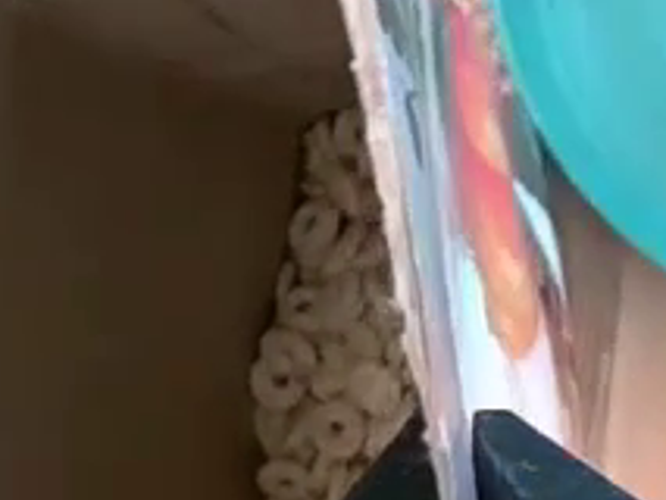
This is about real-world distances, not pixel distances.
For the log: distance between point (595, 154) and point (651, 135)? No need to be exact. ~0.02 m.
More than 0.15 m between the camera and point (626, 14)? Yes.
What's the camera's distance to point (551, 82)? No need to be exact. ~0.33 m.
